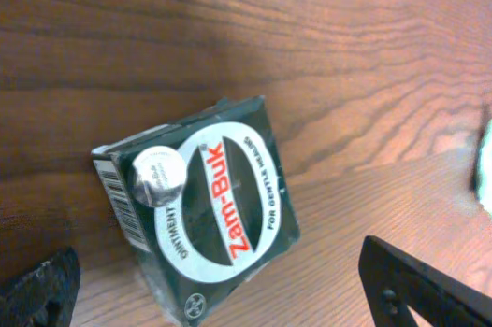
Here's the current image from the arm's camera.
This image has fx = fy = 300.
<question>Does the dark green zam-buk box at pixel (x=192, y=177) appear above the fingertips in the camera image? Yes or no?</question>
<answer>yes</answer>
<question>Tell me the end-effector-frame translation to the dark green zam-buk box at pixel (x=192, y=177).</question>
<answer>0.2 in left; 1.0 in up; 0.6 in forward</answer>
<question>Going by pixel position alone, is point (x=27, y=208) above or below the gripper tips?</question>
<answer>above</answer>
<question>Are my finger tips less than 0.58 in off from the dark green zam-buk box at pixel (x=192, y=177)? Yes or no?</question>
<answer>no</answer>
